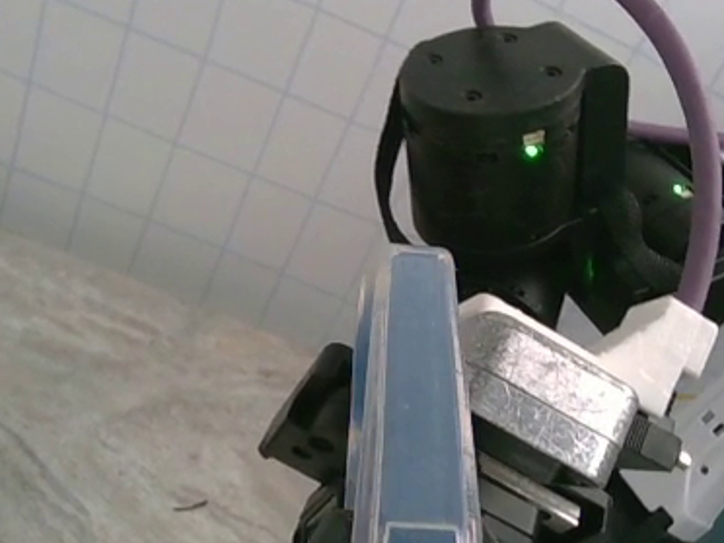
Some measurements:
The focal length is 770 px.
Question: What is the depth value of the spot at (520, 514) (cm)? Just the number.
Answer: 20.8

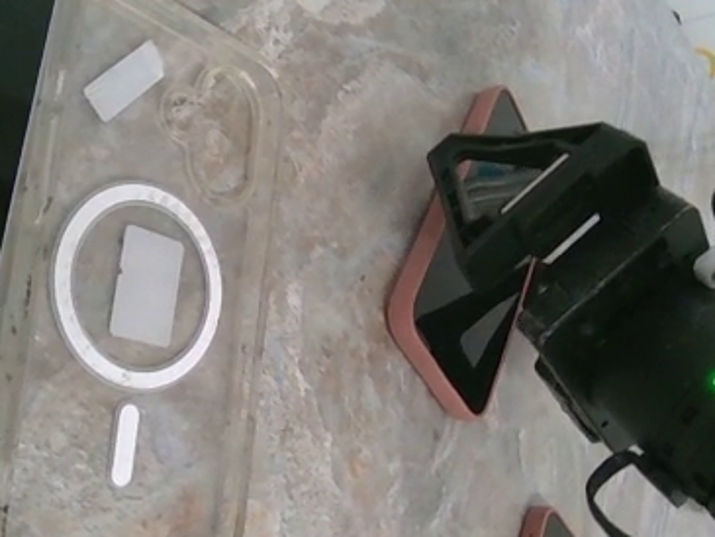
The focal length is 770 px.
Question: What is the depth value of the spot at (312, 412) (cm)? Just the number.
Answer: 25.4

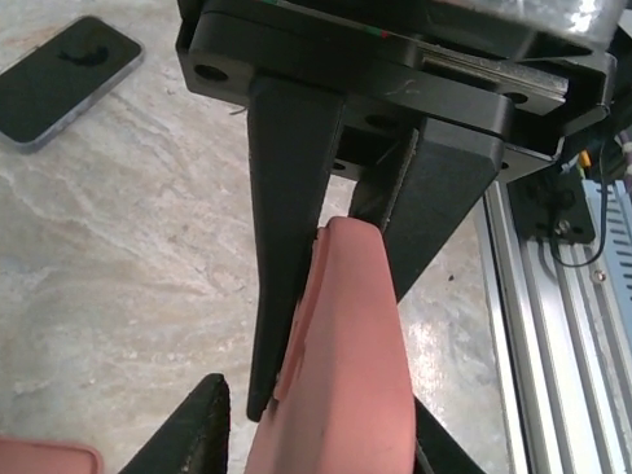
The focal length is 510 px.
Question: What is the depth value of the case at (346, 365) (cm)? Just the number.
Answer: 6.8

